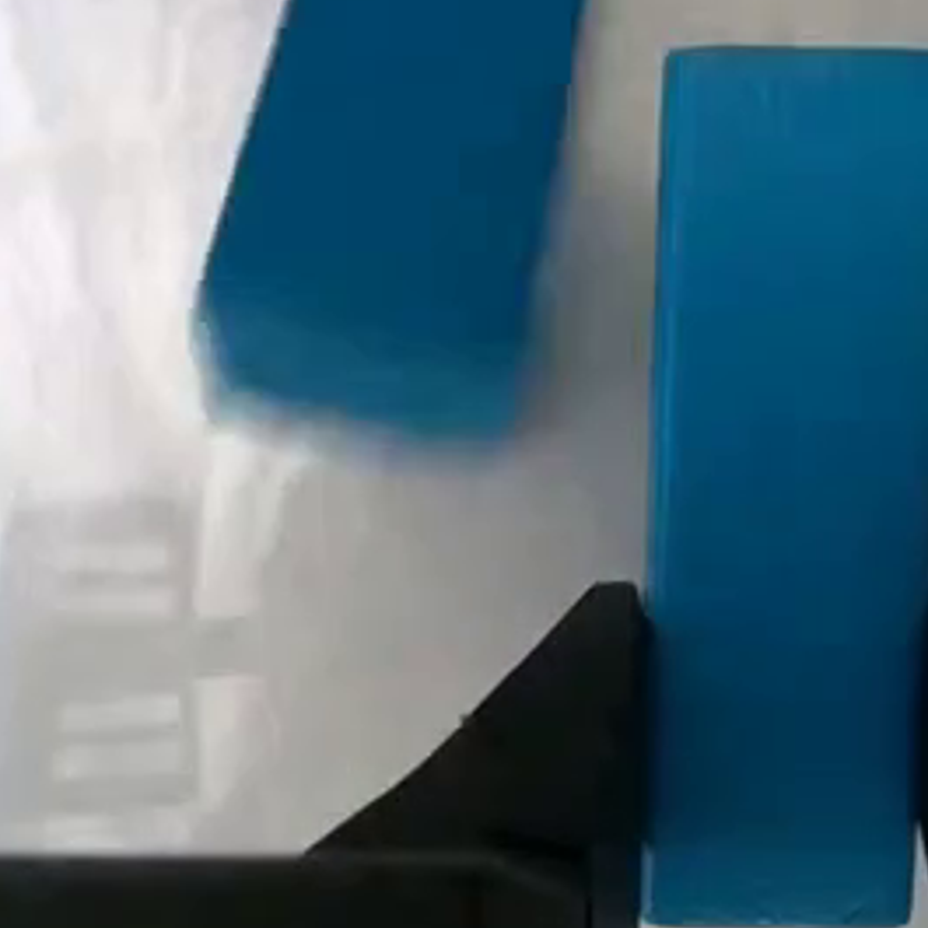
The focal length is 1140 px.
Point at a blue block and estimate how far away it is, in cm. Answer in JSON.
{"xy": [810, 131], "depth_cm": 8.7}
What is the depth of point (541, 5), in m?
0.11
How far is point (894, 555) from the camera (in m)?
0.09
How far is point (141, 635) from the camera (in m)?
0.12
